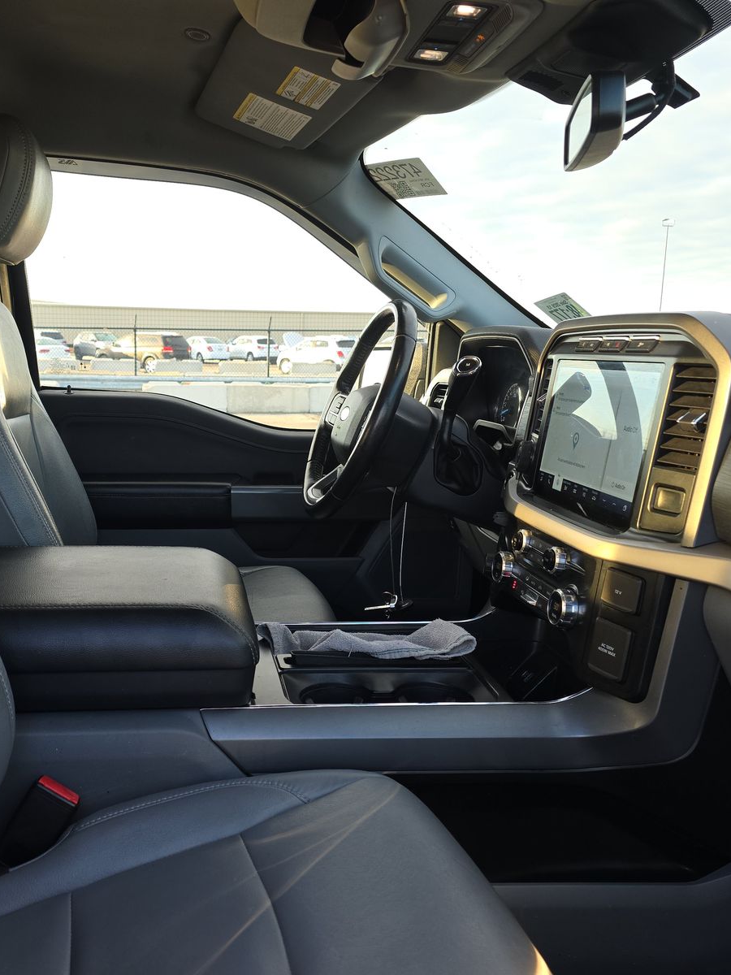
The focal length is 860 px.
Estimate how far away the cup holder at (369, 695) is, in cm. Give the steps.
Edge pixels: (300, 692), (470, 693)
Actual span ≈ 20.0 cm
Span in pixels = √((470 − 300)² + (693 − 692)²) = 170 px
Depth = focal length × actual span ÷ span in pixels = 860 × 20.0 ÷ 170 = 101.2 cm
